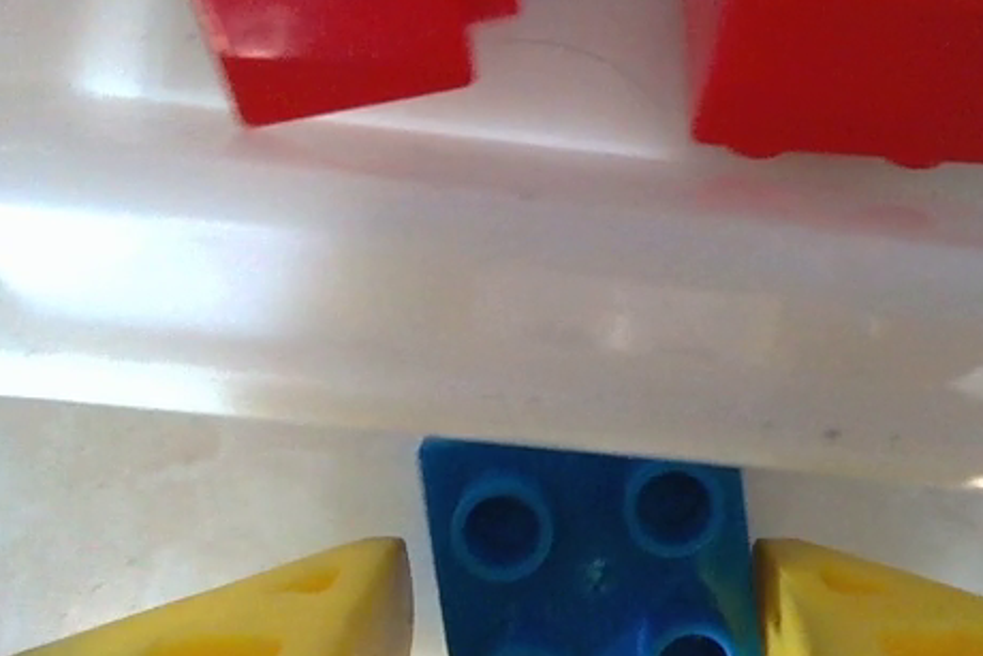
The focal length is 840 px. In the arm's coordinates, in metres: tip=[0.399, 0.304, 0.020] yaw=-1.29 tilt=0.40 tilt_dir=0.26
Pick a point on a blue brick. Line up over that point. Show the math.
Blue brick: pixel (588, 575)
Going straight down, the gripper lands at: (583, 580)
Gap right in the picture: about 0.001 m
Gap up in the picture: about 0.004 m
Picture right, in the arm's axes = (cos(yaw), sin(yaw)) = (cos(-1.29), sin(-1.29)) = (0.277, -0.961)
Picture up, in the arm's axes = (-sin(yaw), cos(yaw)) = (0.961, 0.277)
Move = gap right * picture right + gap up * picture up = 0.001 * (0.277, -0.961) + 0.004 * (0.961, 0.277) = (0.004, 0.000) m
Goal = tip + move = (0.399, 0.304) + (0.004, 0.000) = (0.403, 0.304) m
Distance to move = sqrt(0.004^2 + 0.000^2) = 0.004 m
Lined up before moving (within 0.02 m)? 0.004 < 0.02, so yes
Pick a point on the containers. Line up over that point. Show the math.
Containers: pixel (535, 276)
Going straight down, the gripper lands at: (583, 580)
Gap right in the picture: about -0.003 m
Gap up in the picture: about 0.036 m
Picture right, in the arm's axes = (cos(yaw), sin(yaw)) = (cos(-1.29), sin(-1.29)) = (0.277, -0.961)
Picture up, in the arm's axes = (-sin(yaw), cos(yaw)) = (0.961, 0.277)
Move = gap right * picture right + gap up * picture up = -0.003 * (0.277, -0.961) + 0.036 * (0.961, 0.277) = (0.034, 0.013) m
Goal = tip + move = (0.399, 0.304) + (0.034, 0.013) = (0.433, 0.317) m
Distance to move = sqrt(0.034^2 + 0.013^2) = 0.036 m
Lined up before moving (within 0.02 m)? 0.036 >= 0.02, so no
